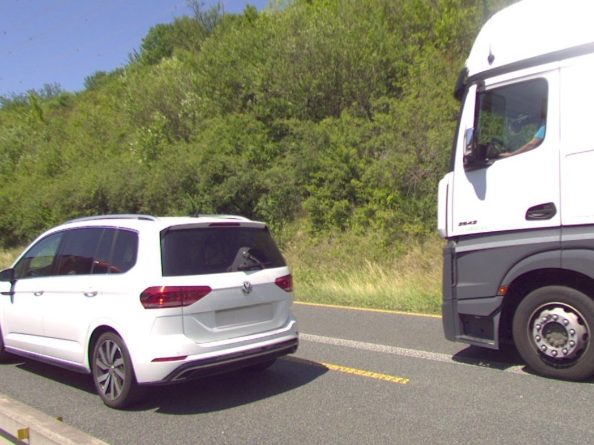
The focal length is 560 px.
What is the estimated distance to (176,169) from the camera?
2079 centimetres

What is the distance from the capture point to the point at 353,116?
58.8 ft

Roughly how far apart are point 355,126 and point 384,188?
2217mm

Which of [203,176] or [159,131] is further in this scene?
[159,131]

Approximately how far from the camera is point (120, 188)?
22.3 meters

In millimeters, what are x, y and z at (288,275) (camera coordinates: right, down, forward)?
(-51, 317, 3518)

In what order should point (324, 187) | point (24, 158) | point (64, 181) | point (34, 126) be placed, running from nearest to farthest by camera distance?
point (324, 187), point (64, 181), point (24, 158), point (34, 126)

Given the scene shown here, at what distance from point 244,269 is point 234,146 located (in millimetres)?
15908

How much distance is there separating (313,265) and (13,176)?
37923mm

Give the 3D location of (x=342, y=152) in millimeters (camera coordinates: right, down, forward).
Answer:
(1344, -1954, 16331)

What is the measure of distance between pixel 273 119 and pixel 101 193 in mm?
9122

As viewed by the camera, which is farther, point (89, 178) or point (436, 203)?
point (89, 178)

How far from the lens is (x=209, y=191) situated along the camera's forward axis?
19.8m

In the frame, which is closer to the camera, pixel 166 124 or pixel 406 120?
pixel 406 120

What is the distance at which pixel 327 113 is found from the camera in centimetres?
1993

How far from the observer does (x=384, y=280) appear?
371 cm

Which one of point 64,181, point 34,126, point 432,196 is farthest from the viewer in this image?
point 34,126

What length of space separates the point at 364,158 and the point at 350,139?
0.70 metres

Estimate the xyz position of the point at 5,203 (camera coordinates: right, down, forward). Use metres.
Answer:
(-16.10, -1.00, 32.26)

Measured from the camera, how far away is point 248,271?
4475 mm

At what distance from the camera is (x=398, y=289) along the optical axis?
12.4 ft

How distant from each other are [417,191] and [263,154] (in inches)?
265

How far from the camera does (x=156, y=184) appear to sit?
2147cm
